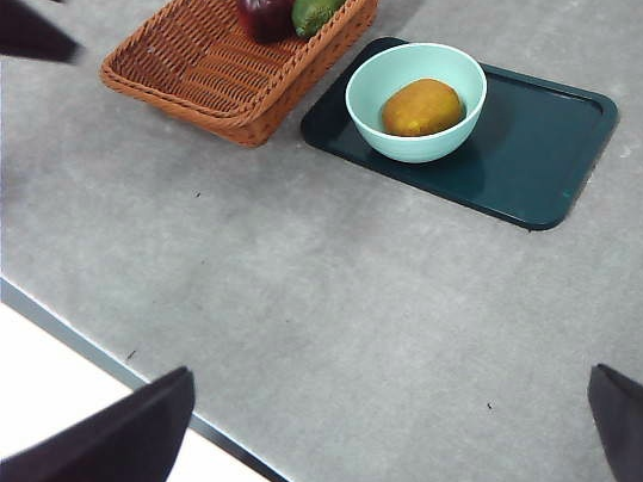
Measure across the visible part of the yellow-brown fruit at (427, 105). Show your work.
True size: about 7.1 cm
Edge pixels: (381, 121), (458, 96)
Apparent size = sqrt((458 - 381)^2 + (121 - 96)^2) = 81 px
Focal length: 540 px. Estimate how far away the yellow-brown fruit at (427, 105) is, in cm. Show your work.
Depth = focal length * true size / apparent size = 540 * 7.1 / 81 = 47.3 cm
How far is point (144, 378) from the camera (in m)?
0.407
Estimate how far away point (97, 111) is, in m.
0.579
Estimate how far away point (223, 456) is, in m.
0.370
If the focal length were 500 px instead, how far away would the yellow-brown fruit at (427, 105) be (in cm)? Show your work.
Depth = focal length * true size / apparent size = 500 * 7.1 / 81 = 43.8 cm
